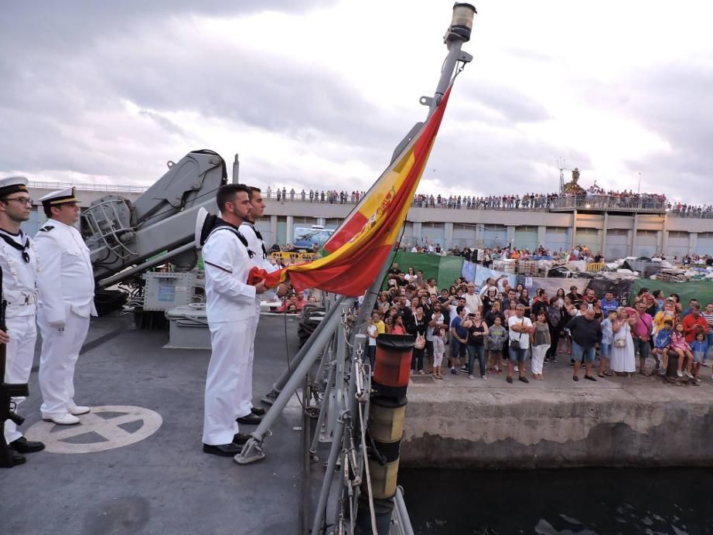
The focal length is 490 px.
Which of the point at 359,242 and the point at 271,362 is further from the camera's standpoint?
the point at 271,362

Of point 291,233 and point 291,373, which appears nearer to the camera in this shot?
point 291,373

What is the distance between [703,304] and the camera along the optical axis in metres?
14.4

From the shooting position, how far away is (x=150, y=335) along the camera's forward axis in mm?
8764

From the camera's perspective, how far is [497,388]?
30.9ft

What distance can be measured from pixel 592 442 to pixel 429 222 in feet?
110

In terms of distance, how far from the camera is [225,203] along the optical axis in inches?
170

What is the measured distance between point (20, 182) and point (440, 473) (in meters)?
8.00

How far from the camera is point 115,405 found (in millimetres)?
5161

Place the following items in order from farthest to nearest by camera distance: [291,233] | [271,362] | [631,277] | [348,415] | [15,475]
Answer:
[291,233]
[631,277]
[271,362]
[15,475]
[348,415]

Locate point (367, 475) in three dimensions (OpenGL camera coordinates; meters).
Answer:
(0.06, -1.03, -2.43)

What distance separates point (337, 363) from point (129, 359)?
4437mm

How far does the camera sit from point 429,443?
29.2 ft

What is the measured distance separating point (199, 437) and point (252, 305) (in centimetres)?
135

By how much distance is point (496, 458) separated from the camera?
912 centimetres

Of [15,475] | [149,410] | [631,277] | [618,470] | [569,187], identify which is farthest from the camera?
[569,187]

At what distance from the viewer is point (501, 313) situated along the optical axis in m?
10.7

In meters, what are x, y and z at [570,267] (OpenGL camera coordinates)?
(9.64, -0.02, -22.12)

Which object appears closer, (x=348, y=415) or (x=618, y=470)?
(x=348, y=415)

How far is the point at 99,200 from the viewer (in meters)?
9.31

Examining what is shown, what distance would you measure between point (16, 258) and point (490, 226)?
41.6 metres

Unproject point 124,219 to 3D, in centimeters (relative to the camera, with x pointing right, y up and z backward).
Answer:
(-443, 92, -932)

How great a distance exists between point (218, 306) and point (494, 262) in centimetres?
1818
